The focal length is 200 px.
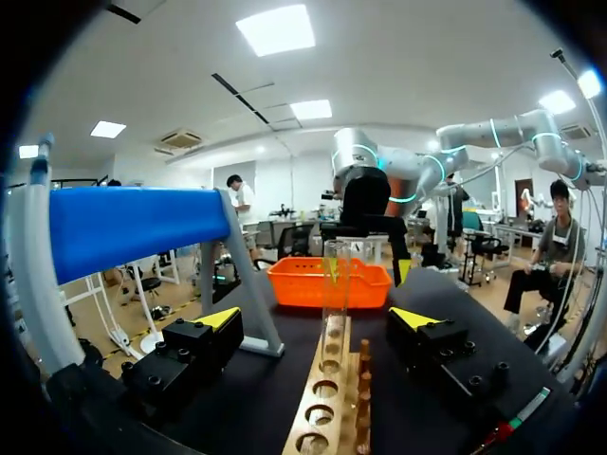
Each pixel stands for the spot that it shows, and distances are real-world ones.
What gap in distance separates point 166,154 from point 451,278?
5.86m

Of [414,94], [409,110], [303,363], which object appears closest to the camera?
[303,363]

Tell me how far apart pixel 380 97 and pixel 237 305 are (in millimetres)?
3102

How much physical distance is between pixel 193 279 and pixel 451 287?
312.6 cm

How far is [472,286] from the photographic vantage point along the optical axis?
1939 millimetres

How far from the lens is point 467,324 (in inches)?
11.90

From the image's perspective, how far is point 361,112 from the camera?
286.8 cm

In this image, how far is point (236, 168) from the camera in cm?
532.1

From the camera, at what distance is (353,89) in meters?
2.16

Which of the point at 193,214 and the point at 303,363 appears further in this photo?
the point at 303,363

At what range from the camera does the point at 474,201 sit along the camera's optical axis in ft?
13.90

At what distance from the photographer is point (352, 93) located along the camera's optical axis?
225.5 centimetres

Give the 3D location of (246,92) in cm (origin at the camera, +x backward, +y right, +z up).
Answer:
(-203.9, -88.5, 191.2)

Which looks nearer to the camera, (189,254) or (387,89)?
(387,89)

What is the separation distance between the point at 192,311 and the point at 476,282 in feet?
11.60

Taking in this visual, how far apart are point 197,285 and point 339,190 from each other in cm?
281.7

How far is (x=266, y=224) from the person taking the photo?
16.314ft

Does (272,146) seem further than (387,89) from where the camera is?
Yes

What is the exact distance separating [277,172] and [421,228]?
3.88m

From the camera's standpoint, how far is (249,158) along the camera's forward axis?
4.96 m

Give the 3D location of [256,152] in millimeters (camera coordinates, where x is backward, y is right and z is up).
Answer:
(-4477, -1386, 2084)

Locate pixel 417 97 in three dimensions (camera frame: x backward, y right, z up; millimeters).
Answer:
(-2103, 1514, 2038)

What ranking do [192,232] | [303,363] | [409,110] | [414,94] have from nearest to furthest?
[192,232] < [303,363] < [414,94] < [409,110]
